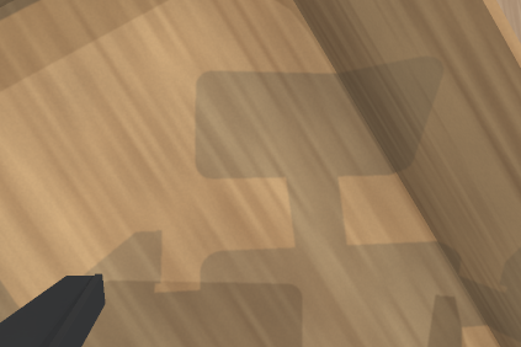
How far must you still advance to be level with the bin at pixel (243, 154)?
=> Still 66 millimetres.
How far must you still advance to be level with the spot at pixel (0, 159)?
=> Still 50 millimetres.
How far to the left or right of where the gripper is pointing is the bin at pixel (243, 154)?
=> Looks like 24 millimetres left.
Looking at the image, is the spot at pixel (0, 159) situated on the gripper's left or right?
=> Confirmed: left.
